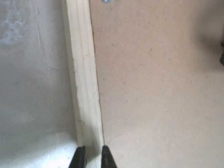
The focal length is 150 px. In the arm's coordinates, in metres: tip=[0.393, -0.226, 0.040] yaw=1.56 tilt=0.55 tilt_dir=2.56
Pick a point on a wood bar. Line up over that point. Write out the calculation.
Wood bar: at (79, 29)
Going straight down, the gripper lands at: (90, 153)
Gap right in the image ~ -0.006 m
Gap up in the image ~ 0.073 m
Image right, in the arm's axes = (cos(yaw), sin(yaw)) = (cos(1.56), sin(1.56)) = (0.011, 1.000)
Image up, in the arm's axes = (-sin(yaw), cos(yaw)) = (-1.000, 0.011)
Move = gap right * image right + gap up * image up = -0.006 * (0.011, 1.000) + 0.073 * (-1.000, 0.011) = (-0.073, -0.005) m
Goal = tip + move = (0.393, -0.226) + (-0.073, -0.005) = (0.320, -0.231) m
Length of the move = sqrt((-0.073)**2 + (-0.005)**2) = 0.073 m
Lined up already (within 0.02 m)? 0.073 >= 0.02, so no
